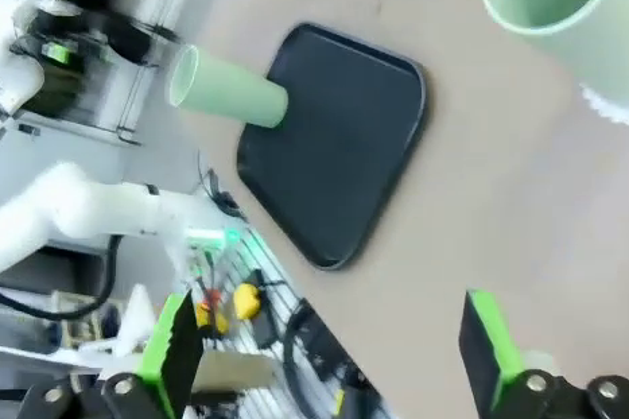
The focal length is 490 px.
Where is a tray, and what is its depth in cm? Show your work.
Pixel: (322, 171)
Endpoints: (286, 233), (369, 45)
Span in the image = √((369 - 286)² + (233 - 45)²) = 206 px
True span ≈ 26.2 cm
Depth = focal length · true span / span in the image = 490 · 26.2 / 206 = 62.3 cm
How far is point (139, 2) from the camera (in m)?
3.958
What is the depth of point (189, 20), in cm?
385.7
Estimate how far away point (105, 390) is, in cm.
9.3
